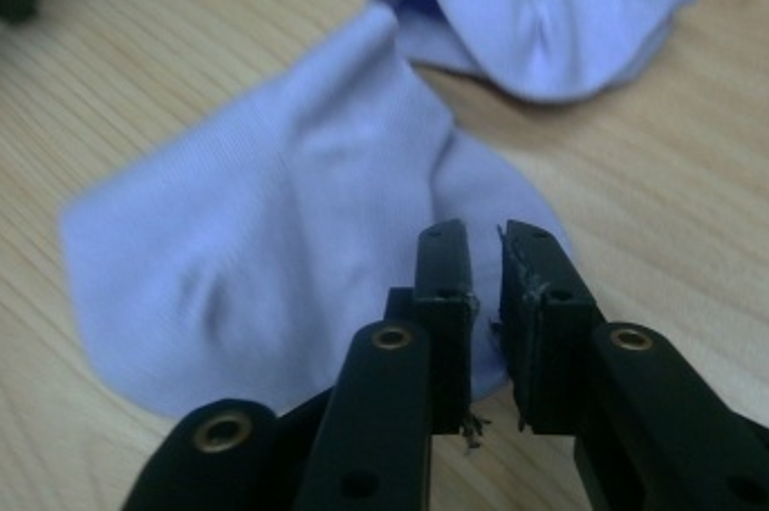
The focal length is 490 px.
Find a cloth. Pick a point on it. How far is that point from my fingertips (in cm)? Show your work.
Where the fingertips would meet: at (472, 279), depth ≈ 11.2 cm
Cloth: at (238, 245), depth ≈ 10.6 cm
Forward = object depth - fingertip depth = 10.6 - 11.2 = -0.6 cm
Right of the fingertips ≈ -5.1 cm
Down from the fingertips ≈ -0.8 cm
Distance = √(forward² + right² + down²) = √((-0.6)² + (-5.1)² + (-0.8)²) = 5.2 cm
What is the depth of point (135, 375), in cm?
11.0
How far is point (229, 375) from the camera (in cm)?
9.7
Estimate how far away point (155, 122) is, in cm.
15.1
